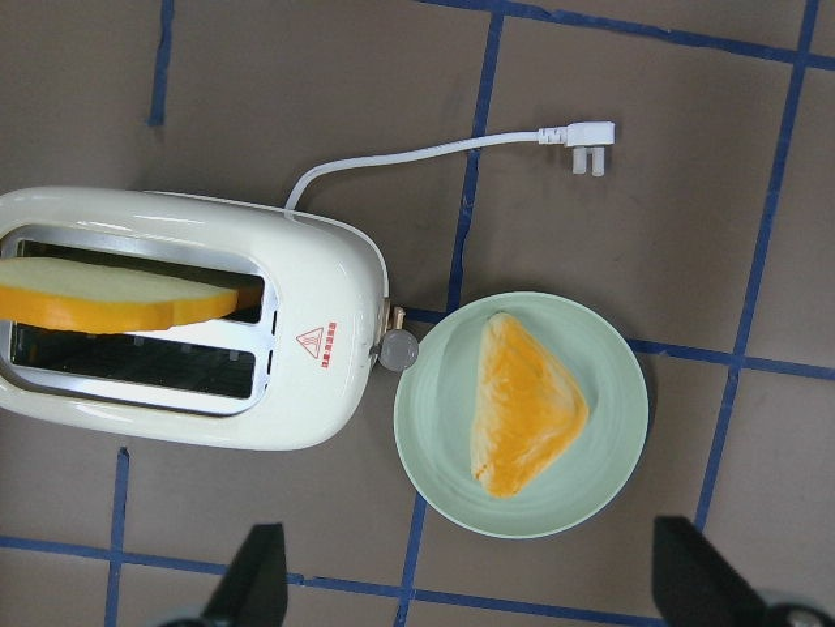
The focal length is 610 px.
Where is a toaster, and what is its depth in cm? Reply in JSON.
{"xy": [270, 378], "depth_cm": 32.6}
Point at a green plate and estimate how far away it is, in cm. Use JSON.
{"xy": [436, 391], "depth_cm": 48.5}
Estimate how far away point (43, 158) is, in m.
0.460
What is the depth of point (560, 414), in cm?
44.8
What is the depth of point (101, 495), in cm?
49.8
